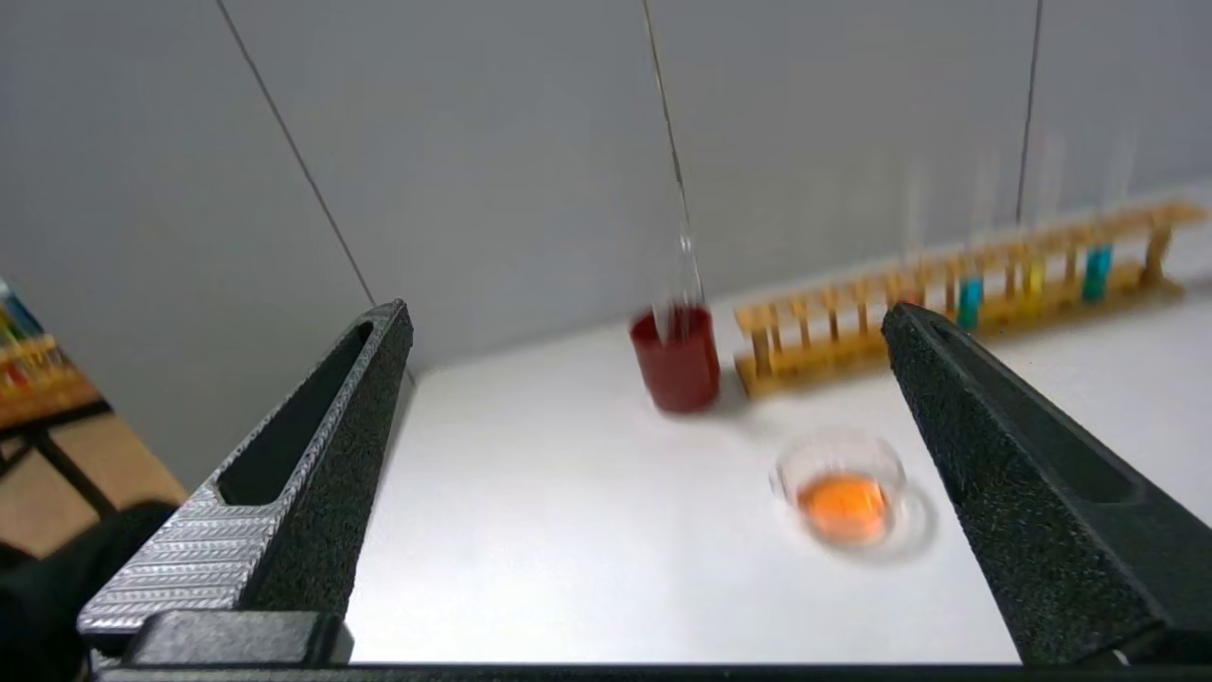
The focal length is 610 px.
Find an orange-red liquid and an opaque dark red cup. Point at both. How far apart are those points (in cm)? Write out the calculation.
Orange-red liquid: pixel (839, 500), depth ≈ 46.1 cm
Opaque dark red cup: pixel (679, 363), depth ≈ 57.3 cm
Offset across the image ≈ 14.6 cm
Depth offset = 57.3 − 46.1 = 11.2 cm
Distance = √(offset across the image² + depth offset²) = √(14.6² + 11.2²) = 18.4 cm
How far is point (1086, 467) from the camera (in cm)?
7.8
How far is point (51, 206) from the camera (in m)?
0.694
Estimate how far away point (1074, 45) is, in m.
0.638
